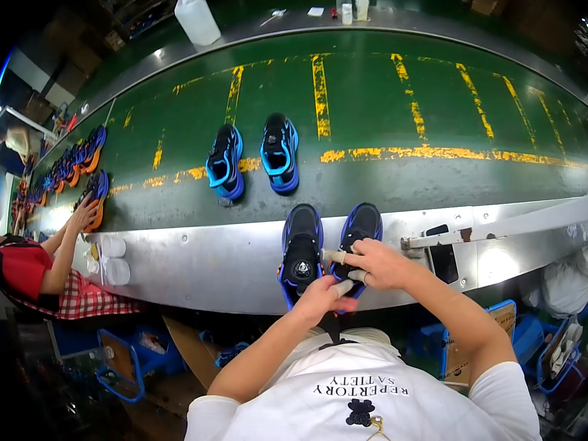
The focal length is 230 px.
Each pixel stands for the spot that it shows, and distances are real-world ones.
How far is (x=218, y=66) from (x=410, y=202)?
0.889 meters

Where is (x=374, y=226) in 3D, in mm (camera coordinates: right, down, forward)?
(178, 15, 479)

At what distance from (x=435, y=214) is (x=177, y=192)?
767 millimetres

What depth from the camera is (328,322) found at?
401mm

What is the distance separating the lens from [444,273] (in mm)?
472

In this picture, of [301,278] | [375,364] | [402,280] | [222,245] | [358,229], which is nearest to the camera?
[375,364]

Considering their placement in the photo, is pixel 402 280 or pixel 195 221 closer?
pixel 402 280

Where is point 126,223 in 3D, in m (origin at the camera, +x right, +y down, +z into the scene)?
(-0.642, 0.017, 0.692)

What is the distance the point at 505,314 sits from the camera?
1.714ft

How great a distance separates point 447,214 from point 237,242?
1.863 feet

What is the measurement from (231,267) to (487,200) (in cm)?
77.6

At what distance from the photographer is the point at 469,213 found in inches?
19.25

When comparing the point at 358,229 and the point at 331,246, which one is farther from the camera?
the point at 331,246

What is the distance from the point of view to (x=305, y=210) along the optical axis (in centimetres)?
51.8

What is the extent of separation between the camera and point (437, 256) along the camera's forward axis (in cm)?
48.3

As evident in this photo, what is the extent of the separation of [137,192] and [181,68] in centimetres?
56.3

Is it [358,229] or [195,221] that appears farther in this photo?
[195,221]

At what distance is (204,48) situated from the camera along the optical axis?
743 mm

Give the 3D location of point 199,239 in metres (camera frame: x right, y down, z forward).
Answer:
(-0.270, 0.055, 0.606)

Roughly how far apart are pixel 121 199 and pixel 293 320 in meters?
0.825

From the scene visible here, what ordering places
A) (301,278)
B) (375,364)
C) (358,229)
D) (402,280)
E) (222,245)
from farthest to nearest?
(222,245) → (358,229) → (301,278) → (402,280) → (375,364)

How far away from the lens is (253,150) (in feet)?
2.116

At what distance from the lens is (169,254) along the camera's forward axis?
0.615 metres
